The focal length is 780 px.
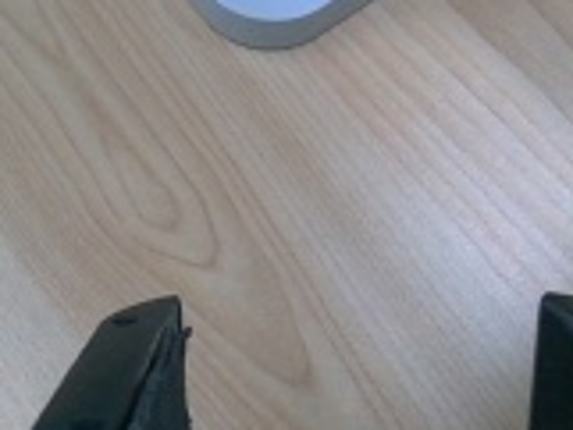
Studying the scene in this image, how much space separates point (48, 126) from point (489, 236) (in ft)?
0.376

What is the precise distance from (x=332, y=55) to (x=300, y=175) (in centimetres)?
3.6

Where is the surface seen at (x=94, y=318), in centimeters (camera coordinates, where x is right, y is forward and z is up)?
(-4.5, 18.2, -2.5)

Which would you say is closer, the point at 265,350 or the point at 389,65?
the point at 265,350

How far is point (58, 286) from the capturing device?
0.604 ft

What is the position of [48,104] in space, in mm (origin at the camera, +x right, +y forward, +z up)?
(-60, 200, 27)

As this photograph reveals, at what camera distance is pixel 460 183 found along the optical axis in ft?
0.658

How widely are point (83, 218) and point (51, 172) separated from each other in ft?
0.048

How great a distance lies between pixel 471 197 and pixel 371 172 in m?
0.026

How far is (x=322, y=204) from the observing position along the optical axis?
0.642 feet

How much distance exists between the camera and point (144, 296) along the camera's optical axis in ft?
0.606

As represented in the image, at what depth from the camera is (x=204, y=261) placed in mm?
189

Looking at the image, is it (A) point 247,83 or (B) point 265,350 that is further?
(A) point 247,83

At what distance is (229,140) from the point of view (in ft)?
0.656

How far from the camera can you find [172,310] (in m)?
0.101

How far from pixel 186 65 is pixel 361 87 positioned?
46 mm

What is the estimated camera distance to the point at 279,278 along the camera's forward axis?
0.188m

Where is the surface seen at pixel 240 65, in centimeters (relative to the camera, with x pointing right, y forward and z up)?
(-1.2, 20.8, 3.8)

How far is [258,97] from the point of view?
20.5cm

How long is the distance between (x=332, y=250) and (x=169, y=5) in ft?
0.261

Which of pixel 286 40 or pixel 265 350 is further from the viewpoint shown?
pixel 286 40
